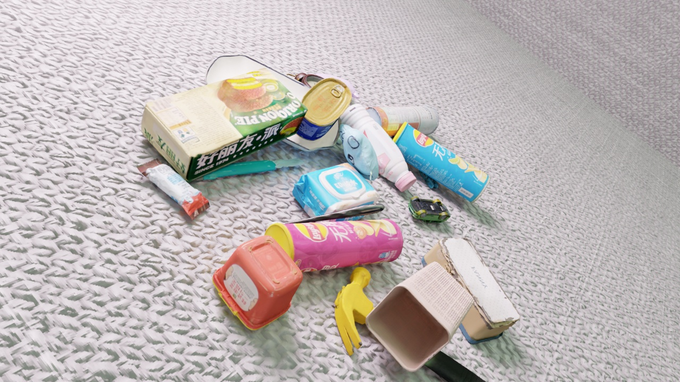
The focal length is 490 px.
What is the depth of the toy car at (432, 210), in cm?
92.4
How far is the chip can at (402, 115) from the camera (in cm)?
109.3
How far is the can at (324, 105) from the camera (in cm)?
89.4
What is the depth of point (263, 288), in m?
0.551
